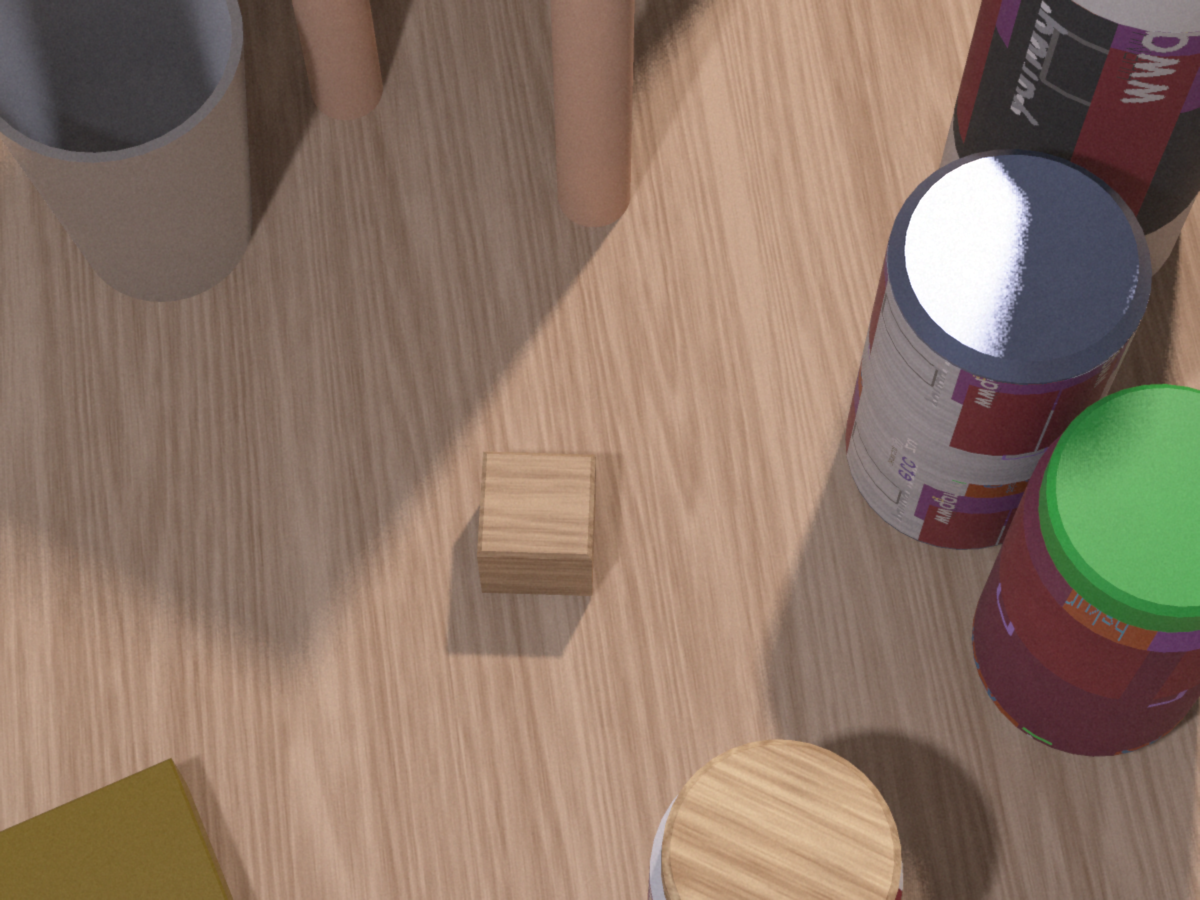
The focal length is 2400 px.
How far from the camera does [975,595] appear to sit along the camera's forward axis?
69.0 cm

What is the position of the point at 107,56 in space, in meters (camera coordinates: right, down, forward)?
(-0.144, -0.115, 0.700)

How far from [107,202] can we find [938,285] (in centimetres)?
22.8

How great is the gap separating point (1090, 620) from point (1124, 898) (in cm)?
11.1

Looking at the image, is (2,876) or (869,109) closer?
(2,876)

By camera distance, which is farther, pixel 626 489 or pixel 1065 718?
pixel 626 489

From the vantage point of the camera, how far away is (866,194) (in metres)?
0.74

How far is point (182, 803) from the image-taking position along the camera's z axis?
63.7 centimetres

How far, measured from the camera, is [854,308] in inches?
28.62

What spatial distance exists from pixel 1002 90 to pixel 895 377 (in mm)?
89

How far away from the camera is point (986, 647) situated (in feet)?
2.16

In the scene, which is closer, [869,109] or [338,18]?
[338,18]

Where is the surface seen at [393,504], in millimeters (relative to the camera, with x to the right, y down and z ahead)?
(-60, 16, 702)

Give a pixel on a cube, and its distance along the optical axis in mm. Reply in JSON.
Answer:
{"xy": [537, 523], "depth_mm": 665}

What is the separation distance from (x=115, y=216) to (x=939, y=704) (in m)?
0.27

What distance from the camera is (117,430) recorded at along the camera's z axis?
2.333ft

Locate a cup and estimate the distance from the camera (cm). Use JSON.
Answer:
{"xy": [125, 97], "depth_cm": 71.8}

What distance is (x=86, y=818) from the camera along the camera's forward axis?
63.6cm

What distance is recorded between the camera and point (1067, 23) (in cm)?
60.1
